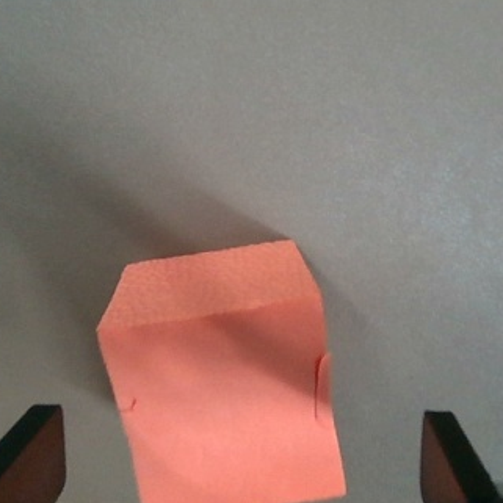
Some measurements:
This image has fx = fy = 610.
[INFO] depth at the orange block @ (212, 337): 157 millimetres
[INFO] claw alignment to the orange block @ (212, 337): 8 millimetres left and 31 millimetres up
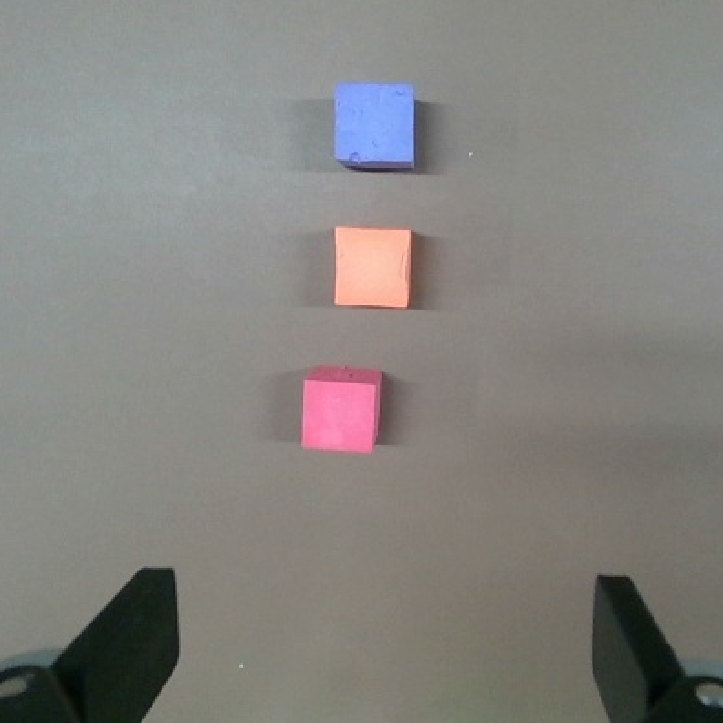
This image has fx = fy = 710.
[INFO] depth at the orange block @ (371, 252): 570 millimetres
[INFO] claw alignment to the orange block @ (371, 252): 38 millimetres left and 102 millimetres up
